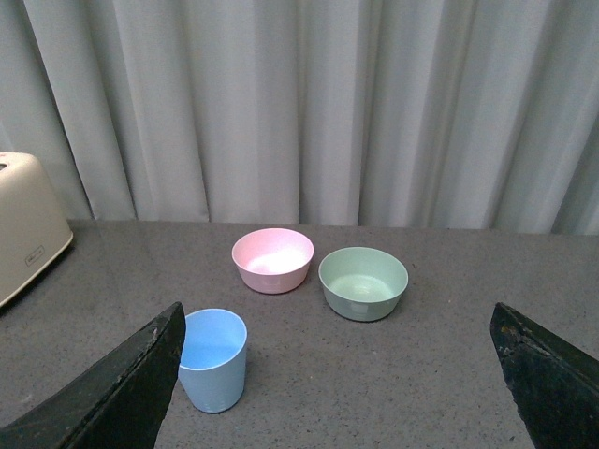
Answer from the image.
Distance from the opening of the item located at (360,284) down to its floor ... 42 millimeters
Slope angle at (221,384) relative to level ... 83°
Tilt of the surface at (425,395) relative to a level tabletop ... 0°
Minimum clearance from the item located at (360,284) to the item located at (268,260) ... 15 millimeters
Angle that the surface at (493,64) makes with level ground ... 88°
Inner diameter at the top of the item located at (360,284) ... 110 millimeters
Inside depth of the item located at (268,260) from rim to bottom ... 42 millimeters
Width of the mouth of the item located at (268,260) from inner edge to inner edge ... 116 millimeters
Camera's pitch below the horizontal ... 30°
